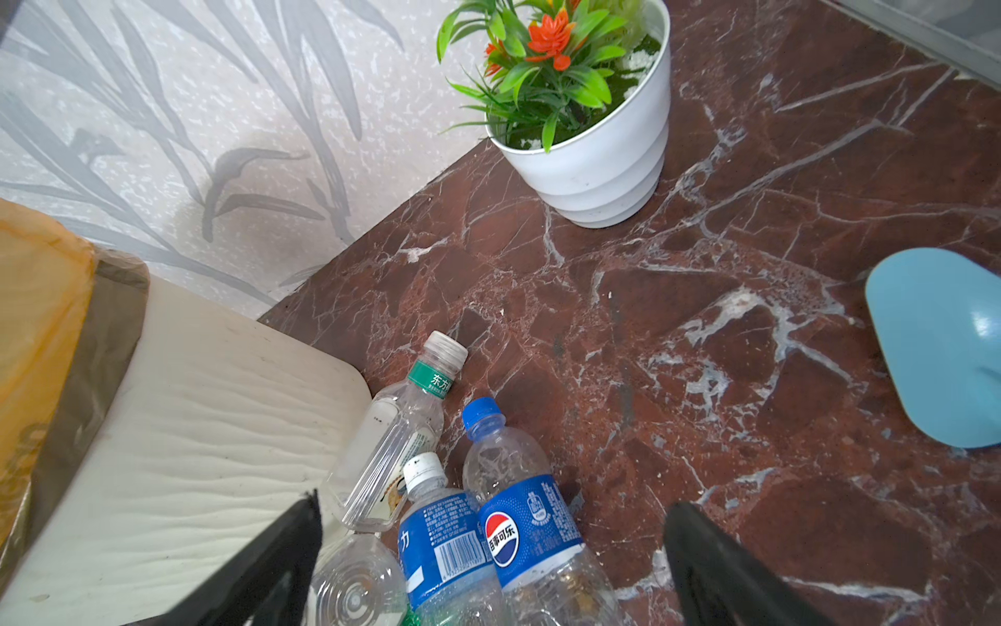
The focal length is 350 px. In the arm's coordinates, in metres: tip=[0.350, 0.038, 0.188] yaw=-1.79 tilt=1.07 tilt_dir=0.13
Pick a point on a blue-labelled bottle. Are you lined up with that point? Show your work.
Blue-labelled bottle: pixel (554, 581)
Spot straight below the gripper: (631, 516)
Gap right in the image ≈ -0.033 m
Gap up in the image ≈ -0.028 m
Image right, in the arm's axes = (cos(yaw), sin(yaw)) = (cos(-1.79), sin(-1.79)) = (-0.217, -0.976)
Image up, in the arm's axes = (-sin(yaw), cos(yaw)) = (0.976, -0.217)
Move = gap right · image right + gap up · image up = -0.033 · (-0.217, -0.976) + (-0.028) · (0.976, -0.217) = (-0.020, 0.038) m
New position = tip + move = (0.350, 0.038) + (-0.020, 0.038) = (0.330, 0.076) m
Distance to move = √((-0.020)² + 0.038²) = 0.043 m
Lined up (within 0.02 m)? 0.043 ≥ 0.02, so no
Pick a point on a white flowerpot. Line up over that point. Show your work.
White flowerpot: pixel (596, 177)
Spot straight below the gripper: (631, 516)
Gap right in the image ≈ 0.032 m (measured in the arm's xy plane; from this camera angle, the point appears left of the landing spot)
Gap up in the image ≈ 0.195 m
Image right, in the arm's axes = (cos(yaw), sin(yaw)) = (cos(-1.79), sin(-1.79)) = (-0.217, -0.976)
Image up, in the arm's axes = (-sin(yaw), cos(yaw)) = (0.976, -0.217)
Move = gap right · image right + gap up · image up = 0.032 · (-0.217, -0.976) + 0.195 · (0.976, -0.217) = (0.183, -0.074) m
New position = tip + move = (0.350, 0.038) + (0.183, -0.074) = (0.533, -0.036) m
Distance to move = √(0.183² + (-0.074)²) = 0.197 m
Already lined up (within 0.02 m)? 0.197 ≥ 0.02, so no
